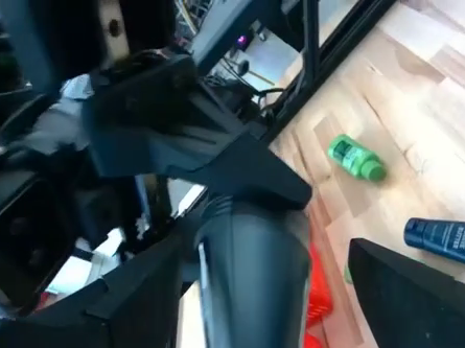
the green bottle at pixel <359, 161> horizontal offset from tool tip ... 13.9 centimeters right
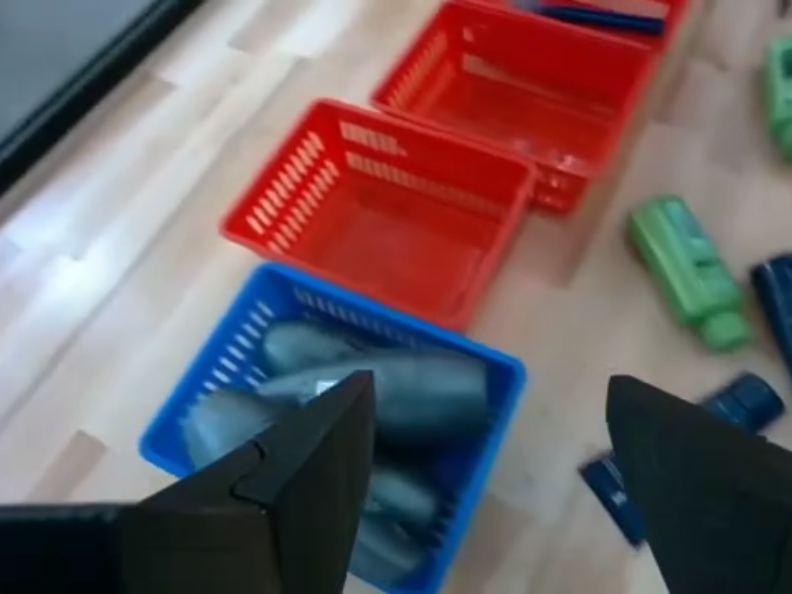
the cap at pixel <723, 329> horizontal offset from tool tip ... 14.6 centimeters right
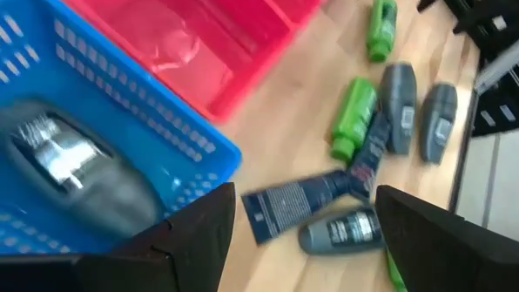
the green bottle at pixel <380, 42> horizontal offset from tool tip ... 11.7 centimeters right
